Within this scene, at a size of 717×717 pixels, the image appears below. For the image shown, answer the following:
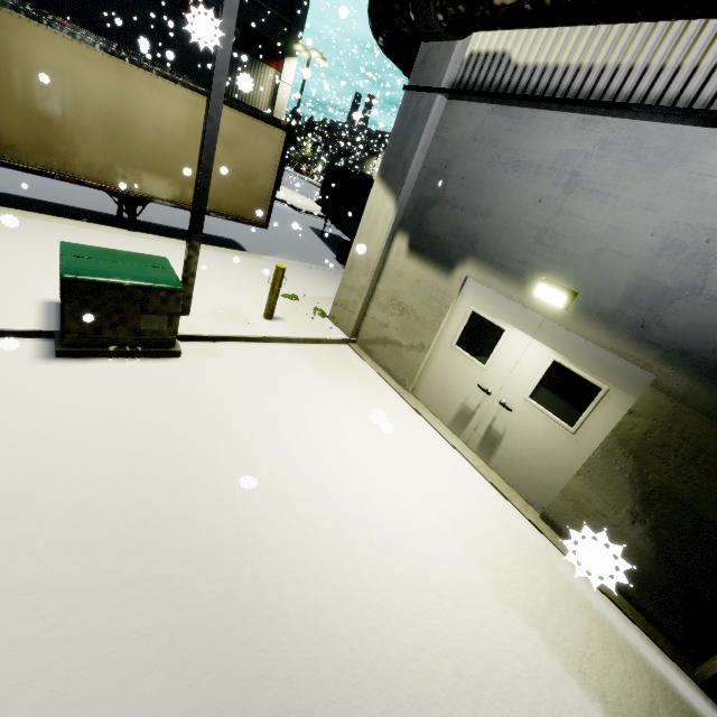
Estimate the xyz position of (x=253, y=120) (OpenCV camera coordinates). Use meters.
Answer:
(-2.68, -6.09, 9.17)

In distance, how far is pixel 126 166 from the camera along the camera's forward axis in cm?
827

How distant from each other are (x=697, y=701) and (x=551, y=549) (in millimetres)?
1706

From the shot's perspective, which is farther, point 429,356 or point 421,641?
point 429,356

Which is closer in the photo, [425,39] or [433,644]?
[433,644]

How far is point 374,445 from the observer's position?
5379 mm

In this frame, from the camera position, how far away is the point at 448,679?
9.89 feet

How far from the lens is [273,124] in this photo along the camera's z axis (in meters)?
9.47

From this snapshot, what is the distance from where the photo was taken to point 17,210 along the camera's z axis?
787 cm

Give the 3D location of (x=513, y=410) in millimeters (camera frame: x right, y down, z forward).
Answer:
(2409, 809, 5566)

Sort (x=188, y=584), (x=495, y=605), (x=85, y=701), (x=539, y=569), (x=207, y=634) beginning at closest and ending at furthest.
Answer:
(x=85, y=701)
(x=207, y=634)
(x=188, y=584)
(x=495, y=605)
(x=539, y=569)

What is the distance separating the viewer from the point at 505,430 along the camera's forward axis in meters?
5.67

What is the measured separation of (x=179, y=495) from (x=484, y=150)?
255 inches

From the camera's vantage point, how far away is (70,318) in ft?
14.9

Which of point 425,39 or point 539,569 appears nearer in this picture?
point 539,569

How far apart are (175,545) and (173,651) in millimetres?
817

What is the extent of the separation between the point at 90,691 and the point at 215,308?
5907mm

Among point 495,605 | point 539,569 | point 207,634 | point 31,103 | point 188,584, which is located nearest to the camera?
point 207,634

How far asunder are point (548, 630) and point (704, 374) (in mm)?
3179

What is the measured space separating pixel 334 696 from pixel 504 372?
4.53m

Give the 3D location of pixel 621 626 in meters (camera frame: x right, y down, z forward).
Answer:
(3.00, 3.06, 4.09)

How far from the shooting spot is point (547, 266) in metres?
5.08

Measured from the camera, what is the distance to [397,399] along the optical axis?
6.85 m
